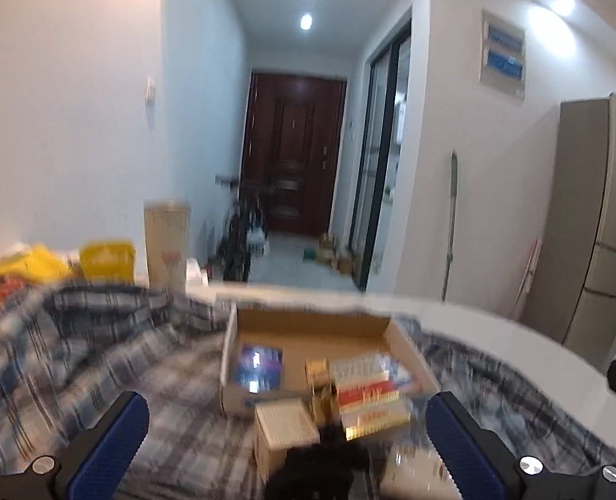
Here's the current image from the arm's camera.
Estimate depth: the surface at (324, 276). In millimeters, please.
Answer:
It's roughly 3109 mm from the lens.
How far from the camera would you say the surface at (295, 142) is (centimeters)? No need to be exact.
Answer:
411 cm from the camera.
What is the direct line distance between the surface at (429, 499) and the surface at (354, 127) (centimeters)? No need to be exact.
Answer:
I get 371 cm.
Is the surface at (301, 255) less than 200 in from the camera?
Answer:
yes
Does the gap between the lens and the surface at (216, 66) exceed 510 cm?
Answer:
no
